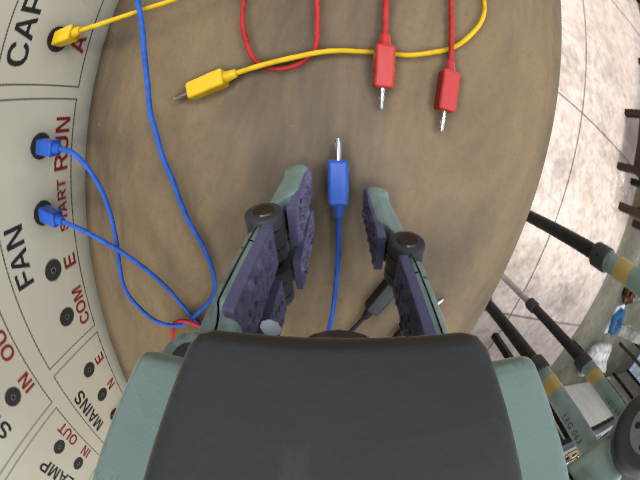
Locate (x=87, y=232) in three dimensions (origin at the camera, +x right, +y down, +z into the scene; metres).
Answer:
(-0.166, -0.005, 0.134)

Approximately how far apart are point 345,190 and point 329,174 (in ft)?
0.045

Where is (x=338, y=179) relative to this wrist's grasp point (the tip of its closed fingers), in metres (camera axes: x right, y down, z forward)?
(0.002, -0.025, 0.020)

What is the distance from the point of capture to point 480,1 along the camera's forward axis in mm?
106

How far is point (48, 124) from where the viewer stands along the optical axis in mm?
108

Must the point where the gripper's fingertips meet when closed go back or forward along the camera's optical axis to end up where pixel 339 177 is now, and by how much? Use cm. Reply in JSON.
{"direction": "forward", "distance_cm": 2.0}

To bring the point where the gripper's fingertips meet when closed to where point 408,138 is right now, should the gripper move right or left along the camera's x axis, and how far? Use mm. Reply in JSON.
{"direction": "right", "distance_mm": 47}

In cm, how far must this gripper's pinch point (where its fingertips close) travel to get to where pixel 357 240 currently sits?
5.0

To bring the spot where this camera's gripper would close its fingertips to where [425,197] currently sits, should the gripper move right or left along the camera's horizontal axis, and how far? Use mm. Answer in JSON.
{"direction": "right", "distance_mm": 62}

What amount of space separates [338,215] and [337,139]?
1.86 inches

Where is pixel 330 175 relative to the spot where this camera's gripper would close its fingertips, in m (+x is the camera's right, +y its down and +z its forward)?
(-0.003, -0.027, 0.020)

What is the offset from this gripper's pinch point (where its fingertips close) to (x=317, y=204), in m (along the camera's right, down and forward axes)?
(-0.011, -0.012, 0.038)

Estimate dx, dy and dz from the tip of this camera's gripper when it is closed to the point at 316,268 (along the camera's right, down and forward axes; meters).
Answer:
(-0.012, 0.032, 0.055)

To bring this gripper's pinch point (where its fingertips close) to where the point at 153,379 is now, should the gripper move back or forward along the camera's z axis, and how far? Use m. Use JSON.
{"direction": "back", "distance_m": 0.095}

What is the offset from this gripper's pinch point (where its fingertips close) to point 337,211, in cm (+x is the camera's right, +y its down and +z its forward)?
(0.2, -0.7, 3.0)

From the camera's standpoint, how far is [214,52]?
0.447ft

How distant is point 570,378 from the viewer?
1.414 metres

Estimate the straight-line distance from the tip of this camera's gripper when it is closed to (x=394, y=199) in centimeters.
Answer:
5.5

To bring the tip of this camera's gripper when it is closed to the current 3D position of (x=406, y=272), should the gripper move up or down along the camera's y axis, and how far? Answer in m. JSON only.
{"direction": "down", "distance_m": 0.022}
